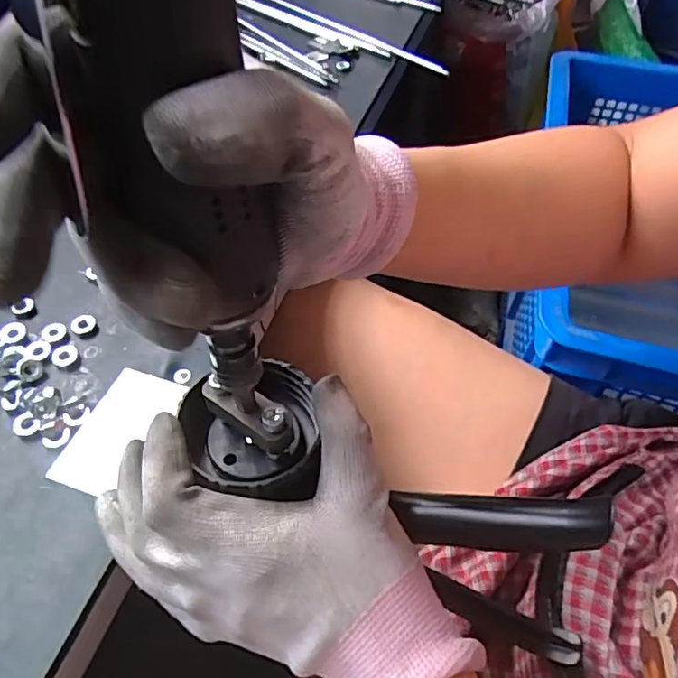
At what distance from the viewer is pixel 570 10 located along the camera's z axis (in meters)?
1.125

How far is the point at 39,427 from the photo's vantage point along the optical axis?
301mm

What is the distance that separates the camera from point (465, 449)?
424 millimetres

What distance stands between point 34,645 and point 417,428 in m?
0.276

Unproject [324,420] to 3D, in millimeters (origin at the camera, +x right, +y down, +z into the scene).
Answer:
(-7, 34, 239)

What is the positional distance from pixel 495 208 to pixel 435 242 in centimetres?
3.9

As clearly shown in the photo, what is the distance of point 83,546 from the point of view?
0.269 meters

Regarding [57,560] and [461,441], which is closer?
[57,560]

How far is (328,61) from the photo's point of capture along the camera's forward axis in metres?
0.601

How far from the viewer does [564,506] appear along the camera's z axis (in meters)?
0.219

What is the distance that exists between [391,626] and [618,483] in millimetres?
198

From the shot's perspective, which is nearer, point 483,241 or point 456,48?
point 483,241

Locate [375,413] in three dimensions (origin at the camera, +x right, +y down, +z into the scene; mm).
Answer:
(26, 56, 435)

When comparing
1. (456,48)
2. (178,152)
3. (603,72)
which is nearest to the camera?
(178,152)

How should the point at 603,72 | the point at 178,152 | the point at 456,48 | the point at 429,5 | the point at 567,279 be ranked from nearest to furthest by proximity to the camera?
1. the point at 178,152
2. the point at 567,279
3. the point at 429,5
4. the point at 603,72
5. the point at 456,48

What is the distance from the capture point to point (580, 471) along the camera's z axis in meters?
0.376

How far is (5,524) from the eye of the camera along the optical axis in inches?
10.75

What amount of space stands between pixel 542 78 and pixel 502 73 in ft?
0.265

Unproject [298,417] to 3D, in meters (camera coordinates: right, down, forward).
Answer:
(-0.020, 0.037, 0.273)

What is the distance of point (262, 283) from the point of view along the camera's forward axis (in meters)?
0.172

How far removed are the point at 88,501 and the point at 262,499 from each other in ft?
0.352

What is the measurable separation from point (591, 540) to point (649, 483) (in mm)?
170

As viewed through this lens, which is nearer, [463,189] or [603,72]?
[463,189]
